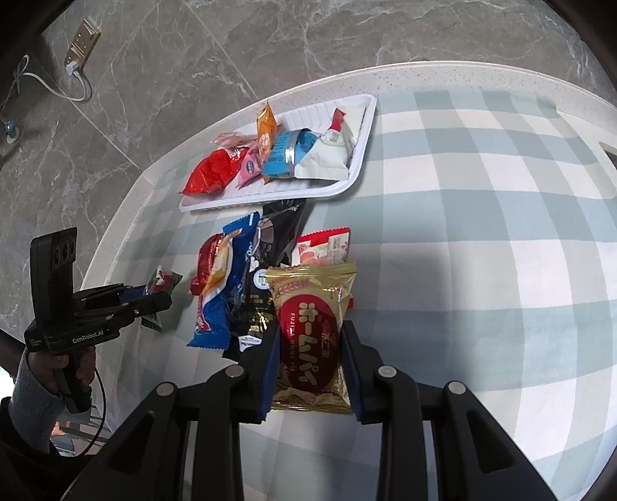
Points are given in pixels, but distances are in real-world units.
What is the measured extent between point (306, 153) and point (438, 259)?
0.15 meters

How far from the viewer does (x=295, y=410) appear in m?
0.12

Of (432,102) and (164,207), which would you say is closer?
(432,102)

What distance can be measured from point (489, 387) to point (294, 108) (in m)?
0.43

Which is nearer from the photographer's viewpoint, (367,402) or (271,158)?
(367,402)

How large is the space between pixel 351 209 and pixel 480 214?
11.6 centimetres

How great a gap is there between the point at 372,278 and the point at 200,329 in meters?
0.15

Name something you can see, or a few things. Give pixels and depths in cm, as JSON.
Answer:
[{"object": "red oval label", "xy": [311, 335], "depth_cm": 11.3}, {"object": "tray", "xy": [359, 161], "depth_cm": 19.0}, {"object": "red-and-white sachet", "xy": [328, 242], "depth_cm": 18.4}, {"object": "green-edged packet", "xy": [160, 283], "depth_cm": 19.7}]

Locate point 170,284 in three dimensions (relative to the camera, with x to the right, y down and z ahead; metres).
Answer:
(-0.138, 0.019, 0.205)

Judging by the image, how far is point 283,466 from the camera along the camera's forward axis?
4.89 inches

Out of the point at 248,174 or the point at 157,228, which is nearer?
the point at 248,174

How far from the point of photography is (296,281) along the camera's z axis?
0.411 ft

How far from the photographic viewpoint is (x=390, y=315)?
5.94 inches

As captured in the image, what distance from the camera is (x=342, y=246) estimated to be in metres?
0.18

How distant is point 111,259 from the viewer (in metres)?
0.46

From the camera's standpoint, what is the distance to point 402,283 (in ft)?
0.52

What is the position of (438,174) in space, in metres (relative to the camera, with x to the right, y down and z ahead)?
(0.122, -0.086, 0.186)

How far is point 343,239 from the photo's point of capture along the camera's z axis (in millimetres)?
181
